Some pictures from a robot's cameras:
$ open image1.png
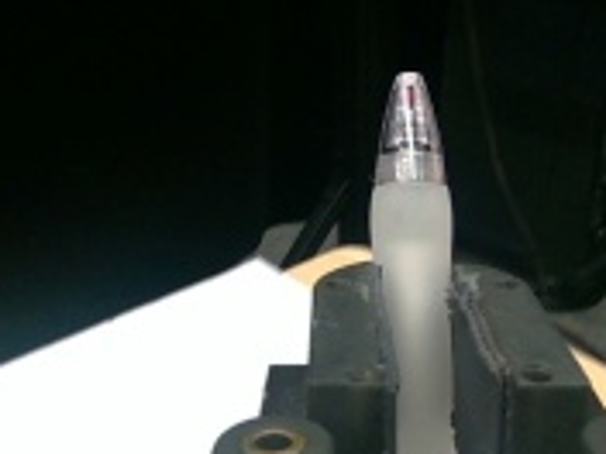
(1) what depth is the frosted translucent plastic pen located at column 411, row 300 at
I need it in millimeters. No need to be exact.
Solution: 98 millimeters
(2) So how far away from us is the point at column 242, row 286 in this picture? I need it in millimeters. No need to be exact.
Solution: 522 millimeters
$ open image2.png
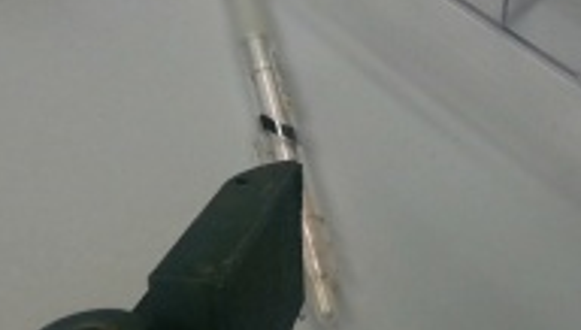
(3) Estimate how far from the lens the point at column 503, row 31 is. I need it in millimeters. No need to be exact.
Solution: 214 millimeters
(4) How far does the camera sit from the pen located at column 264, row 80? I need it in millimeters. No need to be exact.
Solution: 209 millimeters
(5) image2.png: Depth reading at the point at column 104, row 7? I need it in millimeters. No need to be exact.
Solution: 250 millimeters
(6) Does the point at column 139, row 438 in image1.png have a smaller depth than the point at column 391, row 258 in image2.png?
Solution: No
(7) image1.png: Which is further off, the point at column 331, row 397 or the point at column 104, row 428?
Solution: The point at column 104, row 428
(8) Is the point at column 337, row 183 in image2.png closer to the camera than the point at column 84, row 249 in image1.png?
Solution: Yes
